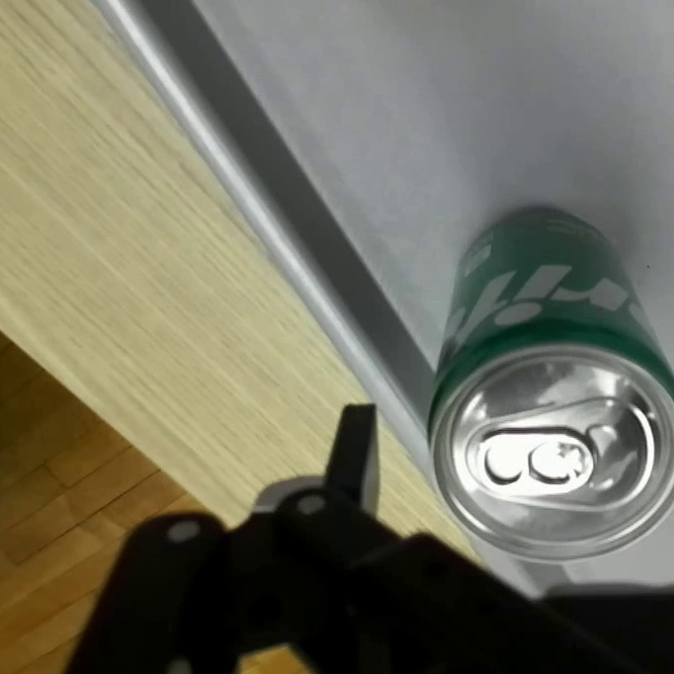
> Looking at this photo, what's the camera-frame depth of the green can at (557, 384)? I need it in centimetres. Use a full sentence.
Measured from the camera, the green can at (557, 384) is 14.5 cm away.
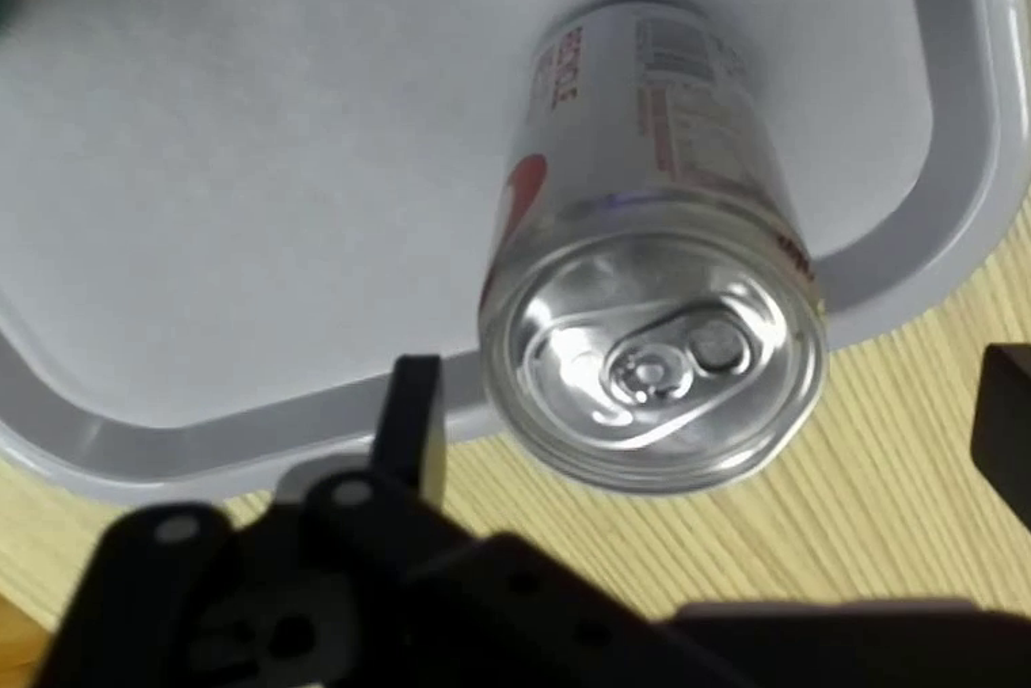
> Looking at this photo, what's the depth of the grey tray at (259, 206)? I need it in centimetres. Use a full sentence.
Measured from the camera, the grey tray at (259, 206) is 26.6 cm away.
